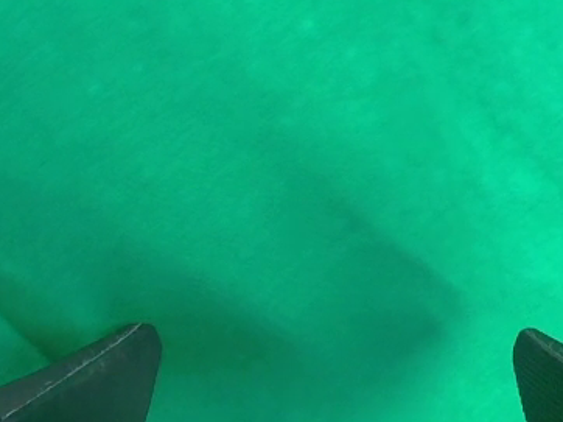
(1) What forward advance puts the fingertips level with the green cloth located at (346,137) in millimetres?
Solution: 37 millimeters.
